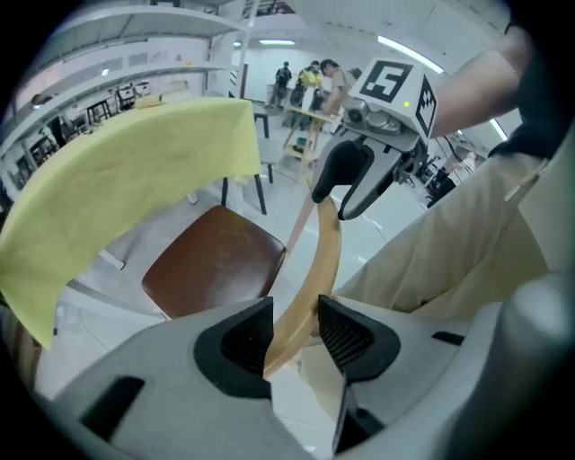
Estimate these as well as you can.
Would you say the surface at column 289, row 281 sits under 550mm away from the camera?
no
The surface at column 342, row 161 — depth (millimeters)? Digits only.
181
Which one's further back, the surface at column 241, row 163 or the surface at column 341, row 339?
surface at column 241, row 163
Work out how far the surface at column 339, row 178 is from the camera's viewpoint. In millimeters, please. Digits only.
198
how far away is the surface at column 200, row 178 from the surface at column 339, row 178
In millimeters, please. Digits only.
429
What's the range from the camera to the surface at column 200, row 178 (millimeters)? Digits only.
385
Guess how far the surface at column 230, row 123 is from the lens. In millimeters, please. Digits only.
363
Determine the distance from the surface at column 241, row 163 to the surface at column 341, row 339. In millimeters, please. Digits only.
615
